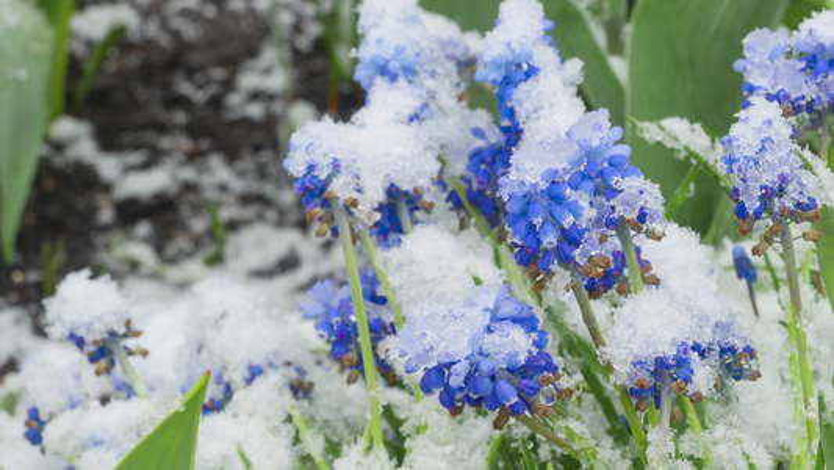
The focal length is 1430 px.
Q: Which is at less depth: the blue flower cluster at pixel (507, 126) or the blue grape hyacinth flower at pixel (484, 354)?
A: In the comparison between the blue flower cluster at pixel (507, 126) and the blue grape hyacinth flower at pixel (484, 354), the closer to the camera is the blue grape hyacinth flower.
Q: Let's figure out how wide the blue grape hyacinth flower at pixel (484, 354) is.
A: The estimated width of the blue grape hyacinth flower at pixel (484, 354) is 0.9 in.
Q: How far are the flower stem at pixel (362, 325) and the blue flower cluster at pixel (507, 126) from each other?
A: The segment joining the flower stem at pixel (362, 325) and the blue flower cluster at pixel (507, 126) has a length of 2.1 in.
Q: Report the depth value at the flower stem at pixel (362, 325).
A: The flower stem at pixel (362, 325) is at a depth of 11.8 in.
